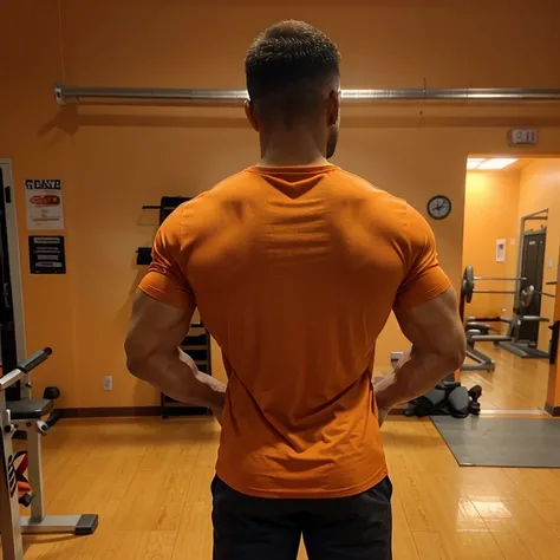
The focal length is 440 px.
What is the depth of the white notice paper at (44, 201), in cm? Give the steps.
Opposite edges: (44, 178), (44, 230)
Actual span ≈ 39.6 cm
Span in pixels = 230 - 178 = 52 px
Depth = focal length · actual span / span in pixels = 440 · 39.6 / 52 = 335.1 cm
